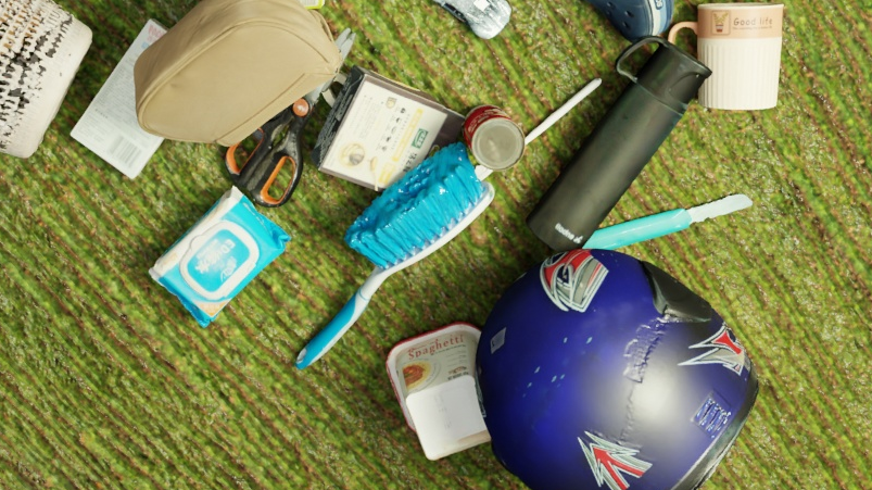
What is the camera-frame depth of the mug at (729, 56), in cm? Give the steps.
Edge pixels: (668, 39), (782, 39)
Physical span parallel to the image plane ≈ 12.0 cm
Span in the image = 782 - 668 = 114 px
Focal length ≈ 1000 px
Distance from the camera = focal length × physical span / span in the image = 1000 × 12.0 / 114 = 105.3 cm
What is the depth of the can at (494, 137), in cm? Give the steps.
Edge pixels: (493, 105), (493, 171)
Physical span parallel to the image plane ≈ 6.8 cm
Span in the image = 171 - 105 = 66 px
Distance from the camera = focal length × physical span / span in the image = 1000 × 6.8 / 66 = 103.0 cm
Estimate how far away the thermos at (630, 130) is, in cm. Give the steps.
Edge pixels: (677, 46), (546, 244)
Physical span parallel to the image plane ≈ 24.9 cm
Span in the image = √((677 - 546)² + (244 - 46)²) = 237 px
Distance from the camera = focal length × physical span / span in the image = 1000 × 24.9 / 237 = 105.1 cm
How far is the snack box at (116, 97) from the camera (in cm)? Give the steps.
Edge pixels: (165, 29), (84, 145)
Physical span parallel to the image plane ≈ 15.4 cm
Span in the image = √((165 - 84)² + (145 - 29)²) = 141 px
Distance from the camera = focal length × physical span / span in the image = 1000 × 15.4 / 141 = 109.2 cm
